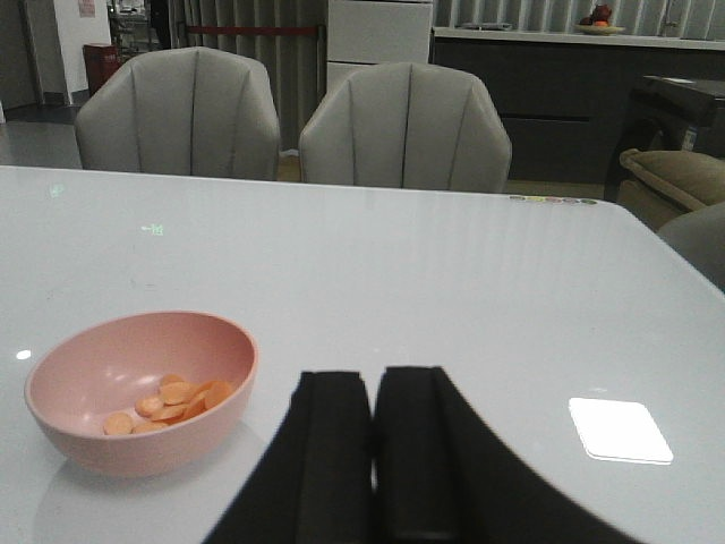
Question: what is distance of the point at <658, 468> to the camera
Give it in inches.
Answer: roughly 14.4 in

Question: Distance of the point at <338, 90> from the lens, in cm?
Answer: roughly 128.0 cm

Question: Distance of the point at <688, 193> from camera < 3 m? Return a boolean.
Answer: true

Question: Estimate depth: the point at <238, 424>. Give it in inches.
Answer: roughly 15.2 in

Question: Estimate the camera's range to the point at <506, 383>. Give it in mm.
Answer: roughly 442 mm

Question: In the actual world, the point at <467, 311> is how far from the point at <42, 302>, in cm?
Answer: roughly 40.5 cm

